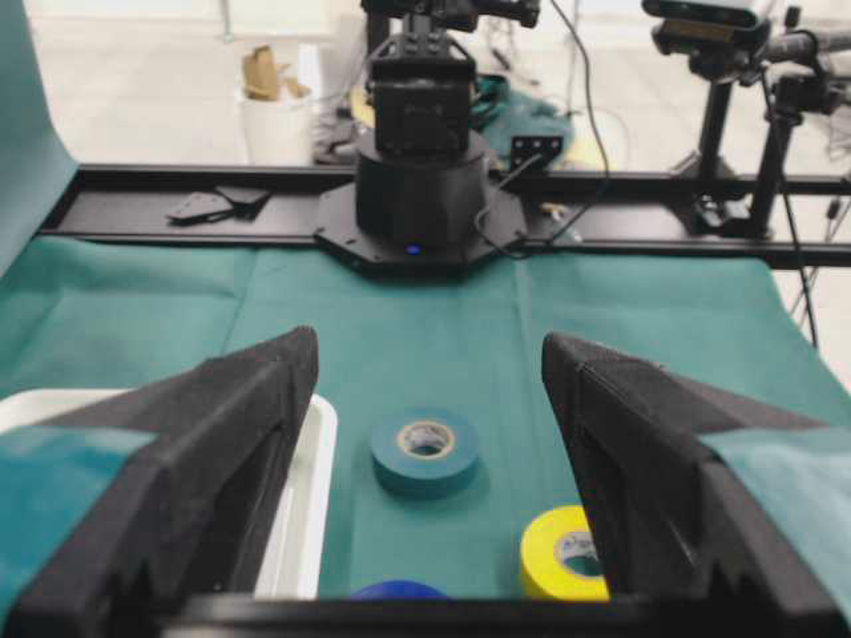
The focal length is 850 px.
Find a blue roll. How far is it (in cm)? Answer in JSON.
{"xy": [423, 445], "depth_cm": 56.5}
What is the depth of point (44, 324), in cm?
70.6
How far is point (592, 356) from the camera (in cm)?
14.0
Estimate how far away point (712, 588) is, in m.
0.096
